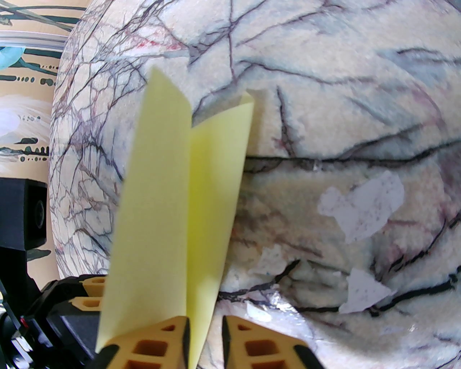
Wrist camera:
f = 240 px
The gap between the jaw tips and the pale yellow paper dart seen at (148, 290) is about 3cm.
